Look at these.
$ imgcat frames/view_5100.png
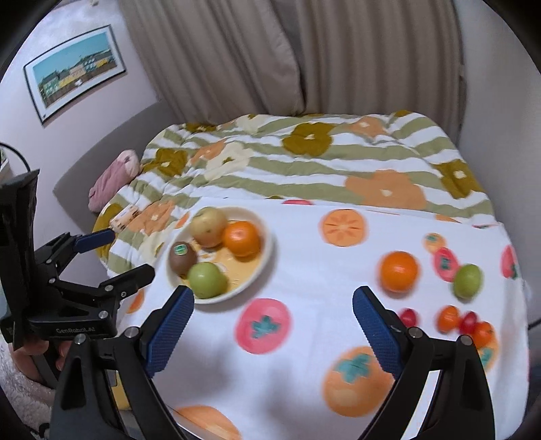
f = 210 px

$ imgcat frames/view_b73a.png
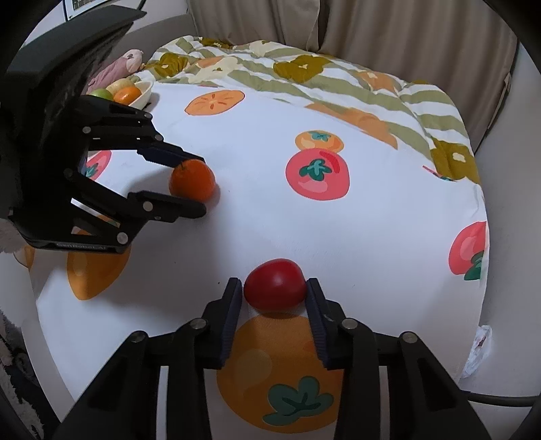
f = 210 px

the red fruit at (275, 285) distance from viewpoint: 0.106 m
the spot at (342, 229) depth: 0.147 m
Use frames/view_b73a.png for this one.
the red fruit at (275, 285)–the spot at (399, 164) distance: 0.179 m
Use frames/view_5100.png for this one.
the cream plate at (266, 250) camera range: 0.302 m
